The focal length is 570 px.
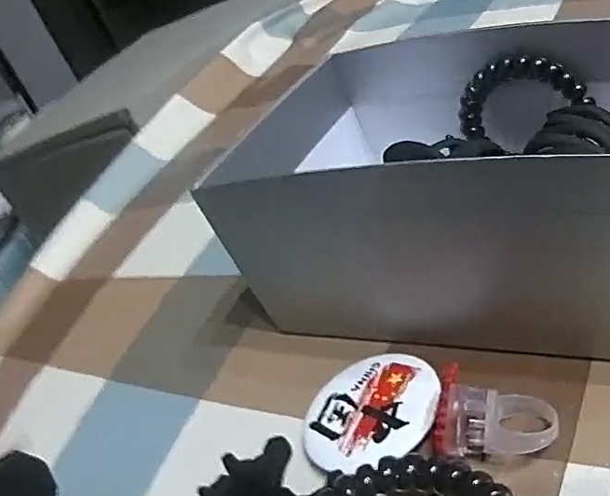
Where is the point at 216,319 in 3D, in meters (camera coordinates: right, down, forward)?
(-0.036, 0.028, 0.231)

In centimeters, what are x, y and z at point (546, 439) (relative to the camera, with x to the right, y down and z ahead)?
(5.8, 4.6, 12.5)

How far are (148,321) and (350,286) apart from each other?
125 millimetres

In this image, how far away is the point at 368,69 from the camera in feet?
0.74

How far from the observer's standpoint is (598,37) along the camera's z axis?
0.17 m

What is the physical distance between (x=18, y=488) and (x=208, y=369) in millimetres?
100

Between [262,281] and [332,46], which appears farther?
[332,46]

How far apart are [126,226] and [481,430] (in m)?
0.29

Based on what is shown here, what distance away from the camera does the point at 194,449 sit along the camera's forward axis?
180 mm

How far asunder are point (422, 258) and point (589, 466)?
6.7 cm

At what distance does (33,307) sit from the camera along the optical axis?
339 mm

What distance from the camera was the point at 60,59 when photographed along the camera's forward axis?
2.66 metres

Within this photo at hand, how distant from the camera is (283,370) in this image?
190 mm

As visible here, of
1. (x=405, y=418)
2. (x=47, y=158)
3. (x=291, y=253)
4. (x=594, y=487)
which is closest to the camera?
(x=594, y=487)

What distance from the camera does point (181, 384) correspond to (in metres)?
0.21

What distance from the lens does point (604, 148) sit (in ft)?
0.47

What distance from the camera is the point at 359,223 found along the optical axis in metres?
0.15

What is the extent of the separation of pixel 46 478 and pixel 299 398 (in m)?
0.08

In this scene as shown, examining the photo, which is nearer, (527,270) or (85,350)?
(527,270)

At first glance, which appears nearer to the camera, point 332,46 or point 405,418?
point 405,418

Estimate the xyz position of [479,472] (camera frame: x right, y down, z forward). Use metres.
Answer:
(0.040, 0.051, 0.121)

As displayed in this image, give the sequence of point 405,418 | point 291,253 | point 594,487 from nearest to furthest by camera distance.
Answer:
point 594,487
point 405,418
point 291,253

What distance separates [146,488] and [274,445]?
0.171ft
